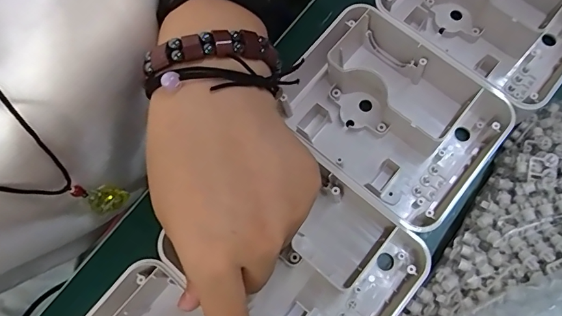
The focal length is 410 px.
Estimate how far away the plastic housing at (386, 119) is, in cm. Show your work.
Endpoints: (306, 52), (475, 176)
Actual span ≈ 13.4 cm
Apparent span = √((475 − 306)² + (176 − 52)²) = 210 px
Depth = focal length × actual span / apparent span = 410 × 13.4 / 210 = 26.2 cm
